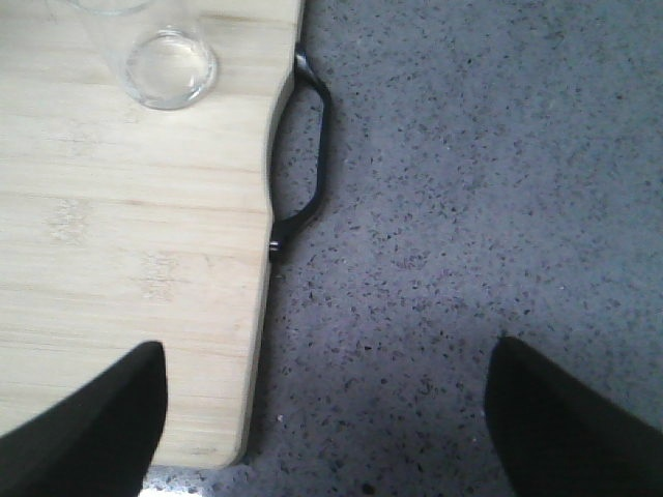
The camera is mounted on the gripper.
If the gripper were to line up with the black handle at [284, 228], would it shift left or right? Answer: left
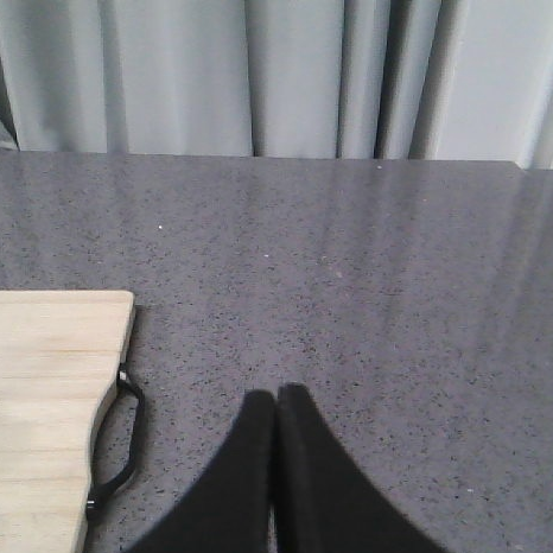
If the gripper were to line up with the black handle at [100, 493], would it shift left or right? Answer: left
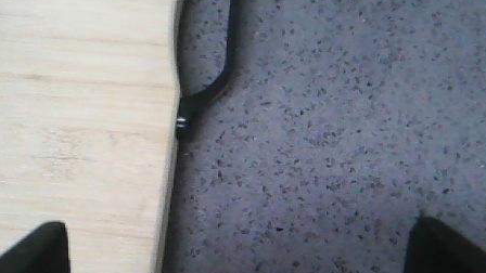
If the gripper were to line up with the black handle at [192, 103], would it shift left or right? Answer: left
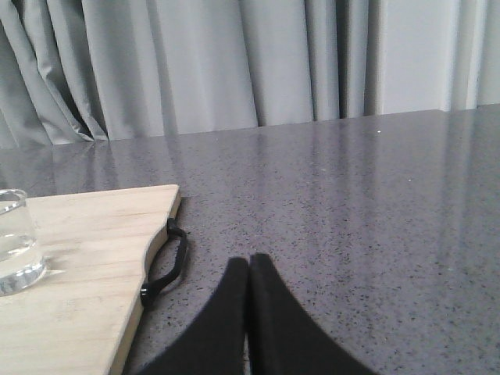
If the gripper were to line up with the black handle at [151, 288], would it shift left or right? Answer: left
